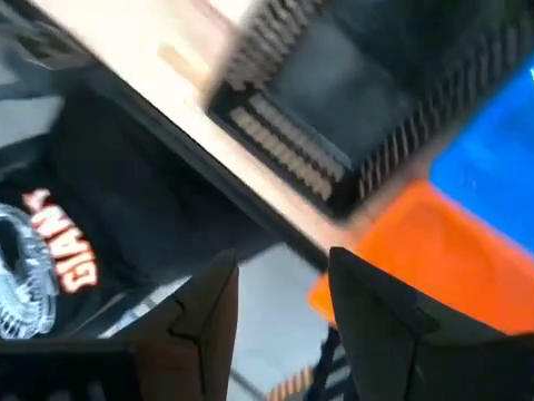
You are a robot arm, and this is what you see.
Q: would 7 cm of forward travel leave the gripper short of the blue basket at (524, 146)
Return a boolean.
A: True
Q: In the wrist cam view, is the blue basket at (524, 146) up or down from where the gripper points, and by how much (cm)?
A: Approximately 1.4 cm up.
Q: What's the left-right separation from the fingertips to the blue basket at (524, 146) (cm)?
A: Something like 14.2 cm right.
